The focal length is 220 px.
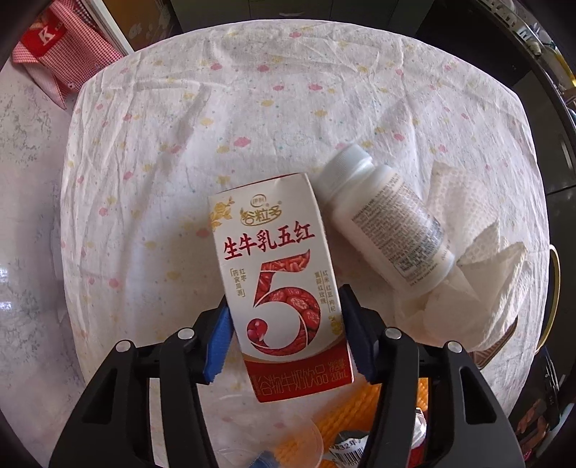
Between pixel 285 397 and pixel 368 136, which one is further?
pixel 368 136

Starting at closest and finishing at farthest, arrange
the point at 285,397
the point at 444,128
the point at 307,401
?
the point at 285,397
the point at 307,401
the point at 444,128

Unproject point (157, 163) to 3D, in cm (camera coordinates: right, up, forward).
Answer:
(-9.7, 5.6, 14.1)

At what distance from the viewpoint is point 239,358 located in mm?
131

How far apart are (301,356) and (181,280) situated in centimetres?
9.2

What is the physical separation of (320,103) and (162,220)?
14.6 centimetres

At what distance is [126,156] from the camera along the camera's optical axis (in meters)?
0.141

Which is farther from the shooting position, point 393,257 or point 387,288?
point 387,288

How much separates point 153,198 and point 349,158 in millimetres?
133

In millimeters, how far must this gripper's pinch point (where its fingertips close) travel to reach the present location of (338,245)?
45

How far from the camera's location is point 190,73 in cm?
14.0

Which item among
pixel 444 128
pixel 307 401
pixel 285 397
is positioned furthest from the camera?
pixel 444 128

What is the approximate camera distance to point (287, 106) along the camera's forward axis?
147mm

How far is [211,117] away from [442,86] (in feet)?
0.767

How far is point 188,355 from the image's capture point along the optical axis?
0.065 metres

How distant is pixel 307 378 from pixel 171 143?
0.179 metres

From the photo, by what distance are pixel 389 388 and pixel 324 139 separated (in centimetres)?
14.9

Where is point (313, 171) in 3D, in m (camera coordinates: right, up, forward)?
(0.018, 0.044, 0.143)

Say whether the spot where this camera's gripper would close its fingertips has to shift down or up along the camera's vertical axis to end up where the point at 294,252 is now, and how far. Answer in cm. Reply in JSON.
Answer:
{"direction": "up", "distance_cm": 2.8}

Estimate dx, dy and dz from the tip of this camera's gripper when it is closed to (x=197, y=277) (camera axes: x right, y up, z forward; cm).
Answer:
(-5.8, 0.9, 0.5)

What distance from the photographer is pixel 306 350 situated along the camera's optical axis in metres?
0.094

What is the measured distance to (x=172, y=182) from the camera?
0.457 feet

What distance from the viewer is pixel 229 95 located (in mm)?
146

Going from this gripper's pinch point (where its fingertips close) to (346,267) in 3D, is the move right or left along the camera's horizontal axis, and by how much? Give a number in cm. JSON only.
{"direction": "right", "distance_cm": 3.9}

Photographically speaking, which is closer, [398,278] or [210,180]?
[398,278]

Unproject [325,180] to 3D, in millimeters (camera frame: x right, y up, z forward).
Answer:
(20, 29, 108)

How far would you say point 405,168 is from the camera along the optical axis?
5.66 inches
